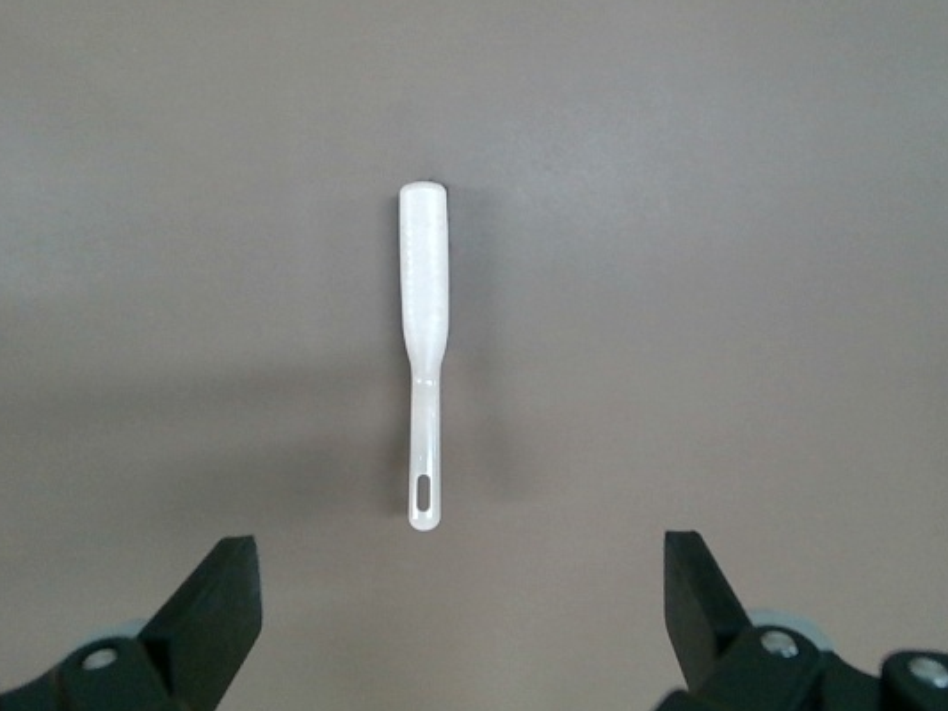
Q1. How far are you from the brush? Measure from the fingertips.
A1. Around 0.405 m, I'd say.

